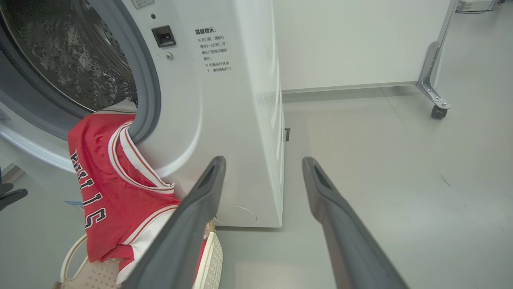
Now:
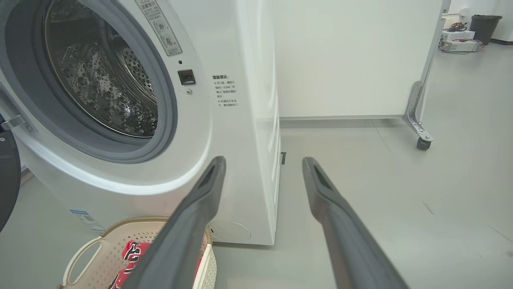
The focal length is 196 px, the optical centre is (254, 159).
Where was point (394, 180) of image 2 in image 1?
[408, 153]
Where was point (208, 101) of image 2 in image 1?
[193, 66]
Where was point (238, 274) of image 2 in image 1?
[245, 258]
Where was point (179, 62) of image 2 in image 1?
[152, 16]
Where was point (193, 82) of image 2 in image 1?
[172, 42]
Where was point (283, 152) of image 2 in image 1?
[287, 128]
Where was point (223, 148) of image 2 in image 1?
[219, 124]
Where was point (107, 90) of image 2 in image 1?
[89, 69]
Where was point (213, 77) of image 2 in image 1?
[196, 31]
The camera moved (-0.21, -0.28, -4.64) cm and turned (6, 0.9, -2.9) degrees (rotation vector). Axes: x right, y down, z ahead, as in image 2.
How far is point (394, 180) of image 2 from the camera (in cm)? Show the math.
Same point in image 1: (408, 153)
Lens distortion: small
Without the rotation = (408, 153) rotated by (-6, -0.9, 2.9) degrees = (403, 181)
Shift in x = 403 - 394 = 9 px, too small to triangulate
Estimated depth ≈ 66.0 cm
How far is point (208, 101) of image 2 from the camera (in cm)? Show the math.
Same point in image 1: (193, 66)
Lens distortion: small
Without the rotation = (193, 66) rotated by (-6, -0.9, 2.9) degrees = (196, 87)
Shift in y = 87 - 101 = -14 px
Pixels from centre = 87 - 159 = -72 px
Depth = (focal length * move down - pixels from centre * move ahead) / shift = (196 * (-0.28) - (-72) * (-4.64)) / (-14) = (-54.88 - 334.08) / (-14) = -388.96 / (-14) = 27.8 cm
